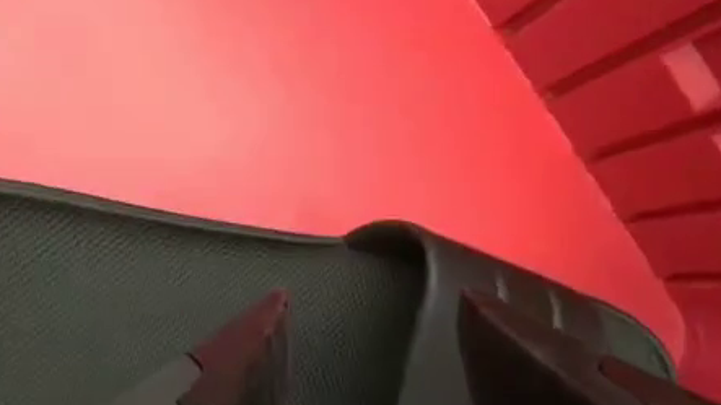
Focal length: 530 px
[request] The black slide at [44, 304] is to the right of the end effector, true? Write 1 for yes and 0 for no.
[reply] 0
[request] find the forward offset of the black slide at [44, 304] from the fingertips along the gripper's axis
Report lengths in inches.
[reply] 1.2 inches
